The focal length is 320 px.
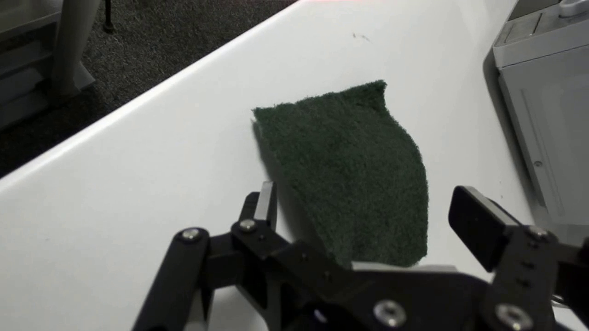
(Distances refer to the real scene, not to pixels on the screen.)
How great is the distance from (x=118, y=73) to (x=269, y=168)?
0.939m

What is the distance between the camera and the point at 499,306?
2.85 inches

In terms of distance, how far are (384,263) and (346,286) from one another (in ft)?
0.464

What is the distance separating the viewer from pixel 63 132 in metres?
0.839

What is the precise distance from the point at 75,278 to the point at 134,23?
3.451 ft

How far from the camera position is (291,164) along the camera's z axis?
16.3 centimetres

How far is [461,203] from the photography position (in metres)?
0.153

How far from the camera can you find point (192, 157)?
0.150m

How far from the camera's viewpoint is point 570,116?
1.175ft

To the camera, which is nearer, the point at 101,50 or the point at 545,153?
the point at 545,153

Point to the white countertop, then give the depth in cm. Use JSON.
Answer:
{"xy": [161, 174], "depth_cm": 14.0}

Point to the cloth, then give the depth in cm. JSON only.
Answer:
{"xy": [349, 169], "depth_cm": 18.2}

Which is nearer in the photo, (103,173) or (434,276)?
(434,276)

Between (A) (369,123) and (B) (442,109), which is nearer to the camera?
(A) (369,123)

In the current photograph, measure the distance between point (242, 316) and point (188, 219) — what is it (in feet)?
0.190

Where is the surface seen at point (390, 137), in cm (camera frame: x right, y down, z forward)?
(7.1, -1.9, 22.0)

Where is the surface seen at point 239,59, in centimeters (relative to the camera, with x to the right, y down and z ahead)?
(-2.7, -5.7, 17.0)

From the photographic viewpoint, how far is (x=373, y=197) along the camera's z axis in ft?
0.622

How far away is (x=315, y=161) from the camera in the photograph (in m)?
0.170
